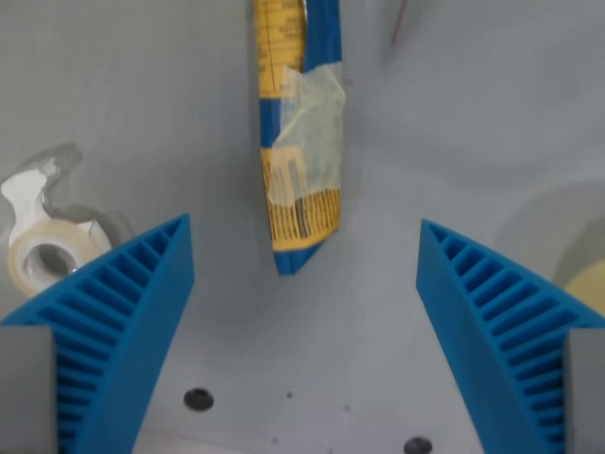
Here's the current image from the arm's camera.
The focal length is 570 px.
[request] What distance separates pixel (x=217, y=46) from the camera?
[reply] around 26 cm
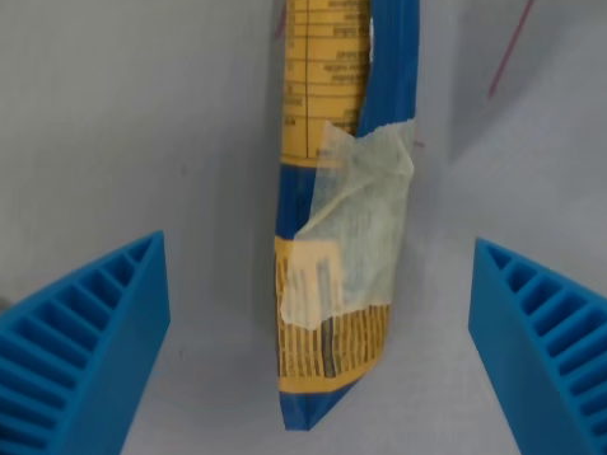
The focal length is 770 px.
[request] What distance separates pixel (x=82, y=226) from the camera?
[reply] around 25 cm
